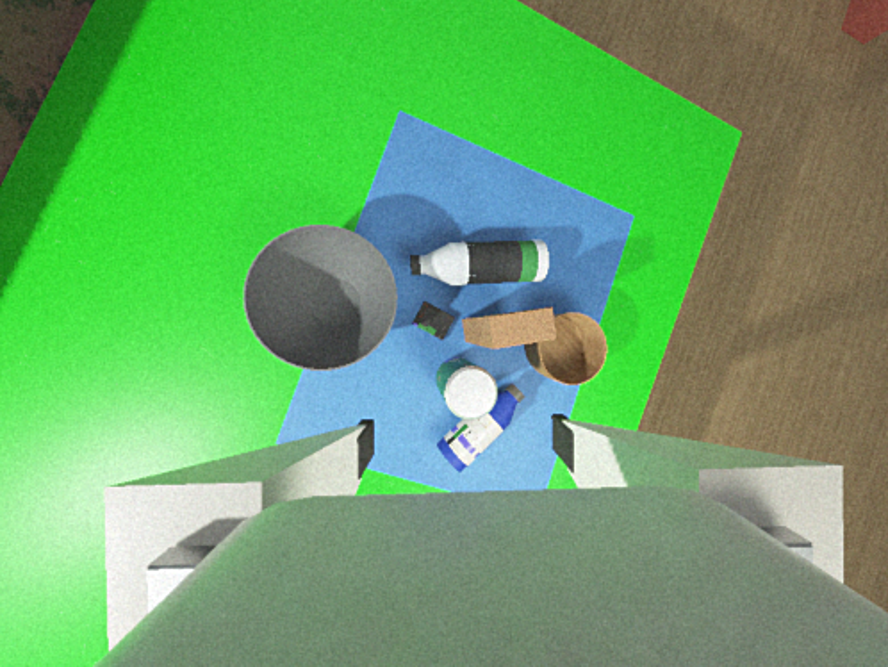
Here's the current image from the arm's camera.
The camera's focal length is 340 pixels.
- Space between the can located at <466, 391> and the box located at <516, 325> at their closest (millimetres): 25
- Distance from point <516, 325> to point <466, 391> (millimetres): 103
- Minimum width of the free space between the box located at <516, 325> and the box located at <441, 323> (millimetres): 13
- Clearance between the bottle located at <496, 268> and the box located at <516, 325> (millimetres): 45
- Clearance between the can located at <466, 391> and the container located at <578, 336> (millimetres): 84
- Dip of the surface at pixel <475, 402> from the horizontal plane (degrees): 0
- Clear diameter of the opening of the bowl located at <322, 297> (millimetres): 174
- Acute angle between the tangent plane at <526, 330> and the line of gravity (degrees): 90
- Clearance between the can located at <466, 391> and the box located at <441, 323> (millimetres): 31
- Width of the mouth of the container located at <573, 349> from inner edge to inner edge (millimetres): 103
